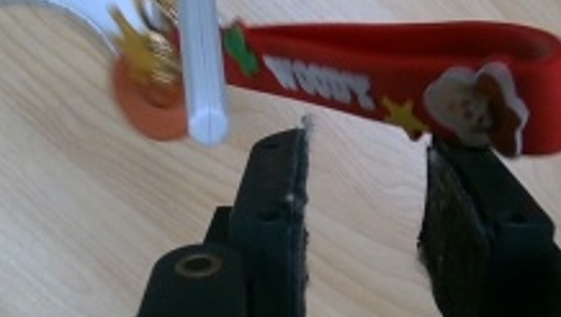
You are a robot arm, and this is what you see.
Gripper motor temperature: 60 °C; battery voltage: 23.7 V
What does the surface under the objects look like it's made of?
Light wood or wood-effect laminate
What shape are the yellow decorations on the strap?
They are star-shaped.
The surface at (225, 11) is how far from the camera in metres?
From the look of it, the surface at (225, 11) is 0.315 metres from the camera.
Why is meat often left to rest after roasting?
Resting lets the juices settle so that less runs out when the meat is cut.
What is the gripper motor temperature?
60 °C
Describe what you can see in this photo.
Two black gripper jaws are open over a pale surface with a wood-grain pattern. Beyond them lies a red looped strap with the name WOODY and a cartoon face in a hat on it. A white rod and a blurry orange round piece are near its left end.
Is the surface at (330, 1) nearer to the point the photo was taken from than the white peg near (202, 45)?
No
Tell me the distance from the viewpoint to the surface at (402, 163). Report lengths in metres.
The distance from the camera to the surface at (402, 163) comes out to 0.336 metres.
